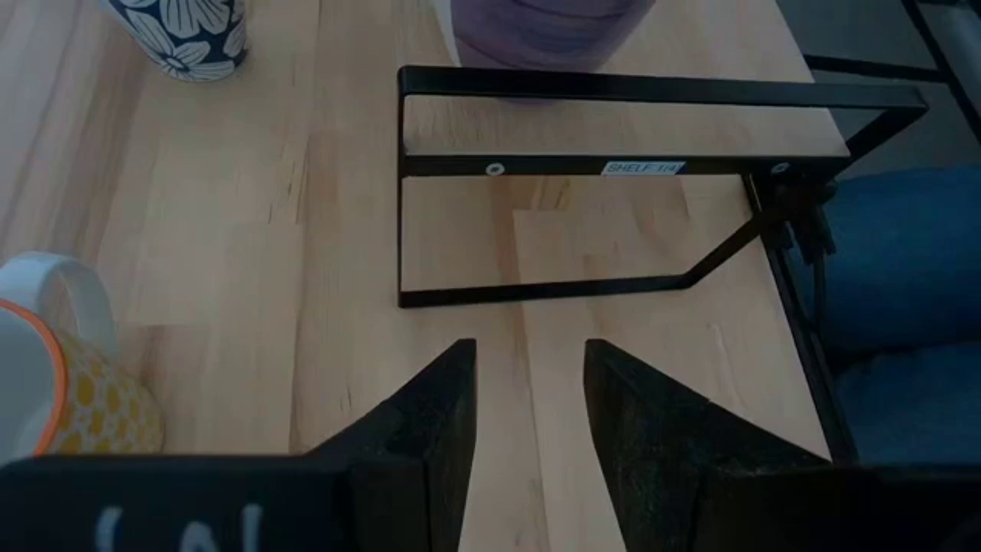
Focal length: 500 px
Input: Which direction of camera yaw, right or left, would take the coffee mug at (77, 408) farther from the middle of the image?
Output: right
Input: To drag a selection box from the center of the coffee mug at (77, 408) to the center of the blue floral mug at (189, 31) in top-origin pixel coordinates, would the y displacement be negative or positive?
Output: negative
